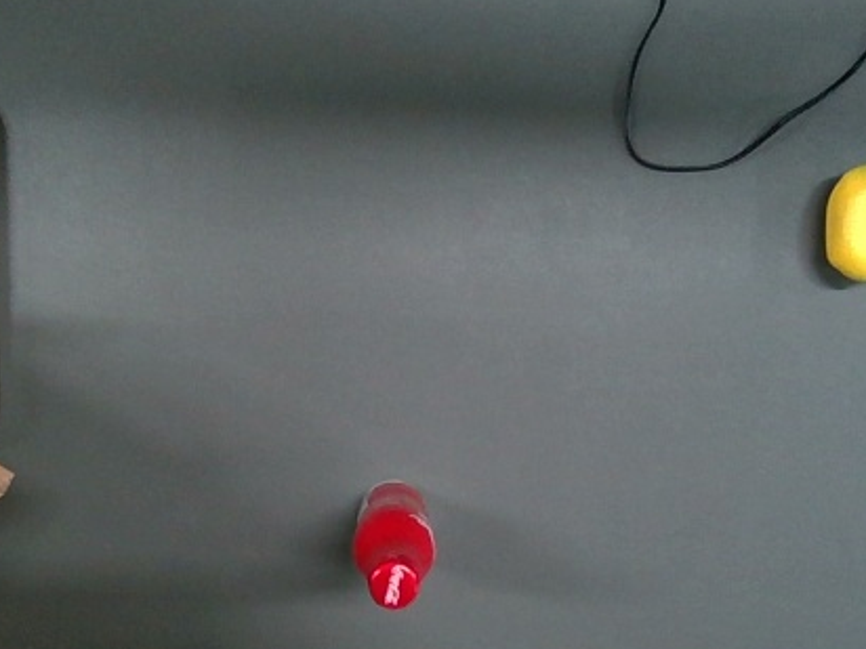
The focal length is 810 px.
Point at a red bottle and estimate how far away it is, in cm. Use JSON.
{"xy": [394, 536], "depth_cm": 48.1}
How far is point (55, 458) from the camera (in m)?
0.620
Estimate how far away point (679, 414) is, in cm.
61.8
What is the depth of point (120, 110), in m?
0.597
